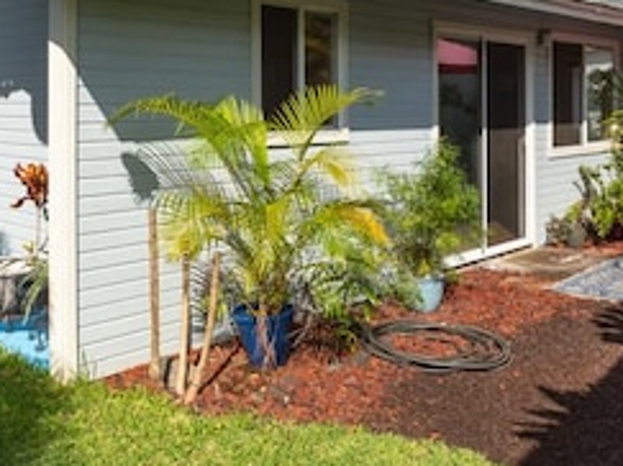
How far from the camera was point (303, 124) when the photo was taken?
572cm

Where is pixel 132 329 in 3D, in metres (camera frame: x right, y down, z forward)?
(-1.28, 0.66, 5.47)

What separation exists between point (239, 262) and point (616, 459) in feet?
8.10

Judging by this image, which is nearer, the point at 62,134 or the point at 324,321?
the point at 62,134

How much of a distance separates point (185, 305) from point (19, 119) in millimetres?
2404

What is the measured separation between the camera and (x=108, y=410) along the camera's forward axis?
4.68 m

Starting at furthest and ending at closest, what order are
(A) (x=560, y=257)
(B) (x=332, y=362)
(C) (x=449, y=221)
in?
(A) (x=560, y=257) > (C) (x=449, y=221) > (B) (x=332, y=362)

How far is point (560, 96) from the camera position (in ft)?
33.2

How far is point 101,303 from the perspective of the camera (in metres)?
5.23

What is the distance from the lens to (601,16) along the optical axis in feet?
30.2

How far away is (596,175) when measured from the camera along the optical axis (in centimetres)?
1056

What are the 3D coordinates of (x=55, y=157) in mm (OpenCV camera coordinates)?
(-1669, -488, 4848)

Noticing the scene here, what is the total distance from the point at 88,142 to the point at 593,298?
4.91m

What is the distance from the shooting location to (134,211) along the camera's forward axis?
537 centimetres

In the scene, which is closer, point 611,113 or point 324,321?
point 324,321

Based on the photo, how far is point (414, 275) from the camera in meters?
7.16

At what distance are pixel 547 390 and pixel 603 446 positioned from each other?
787 mm

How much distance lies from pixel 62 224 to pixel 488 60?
5.67 meters

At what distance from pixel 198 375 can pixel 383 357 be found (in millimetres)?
1491

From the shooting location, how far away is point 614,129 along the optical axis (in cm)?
1104

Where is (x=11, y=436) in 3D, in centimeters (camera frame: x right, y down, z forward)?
(-165, 110, 426)

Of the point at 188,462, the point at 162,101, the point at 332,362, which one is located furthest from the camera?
the point at 332,362
